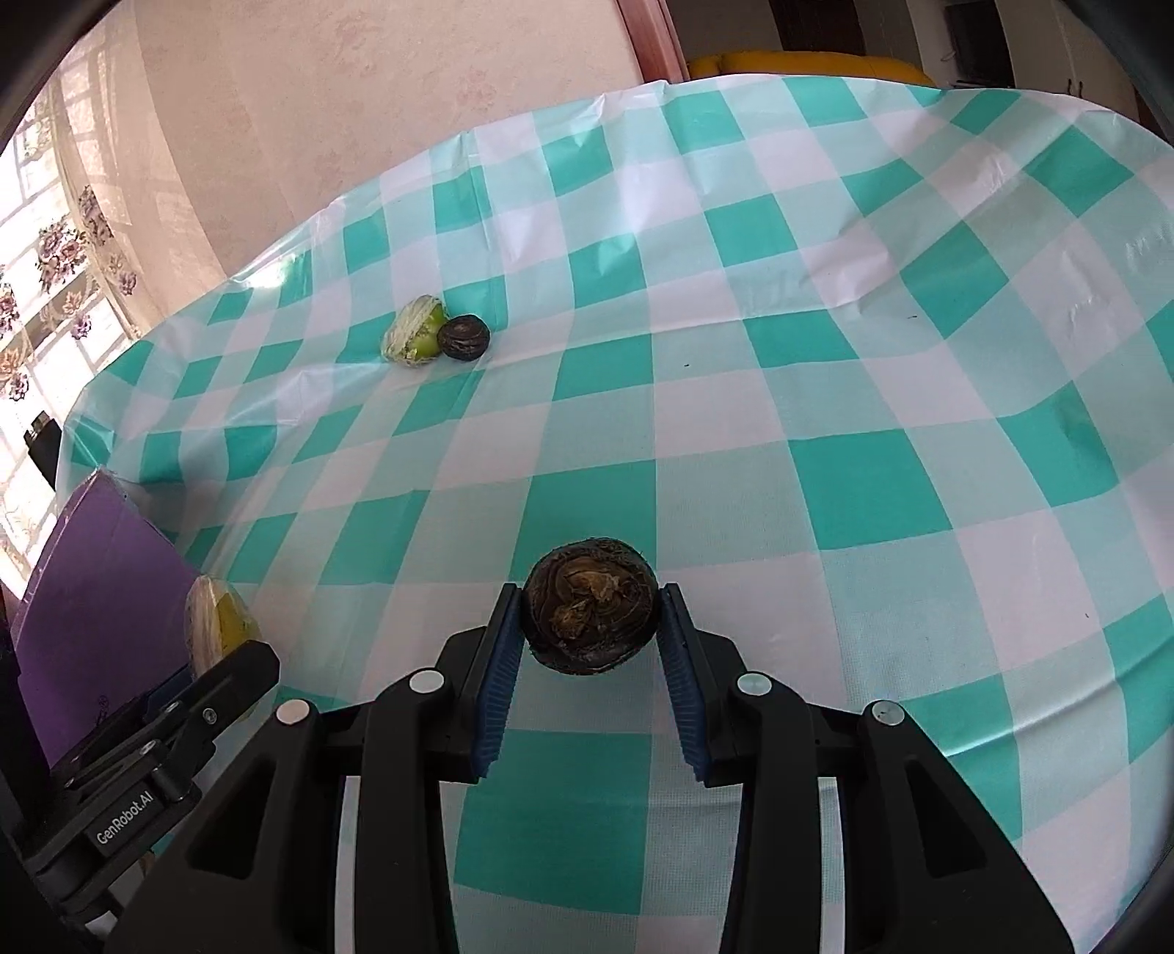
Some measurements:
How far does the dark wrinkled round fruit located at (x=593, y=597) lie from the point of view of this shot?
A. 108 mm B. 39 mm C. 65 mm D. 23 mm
A. 108 mm
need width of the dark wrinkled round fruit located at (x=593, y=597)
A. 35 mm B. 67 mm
A. 35 mm
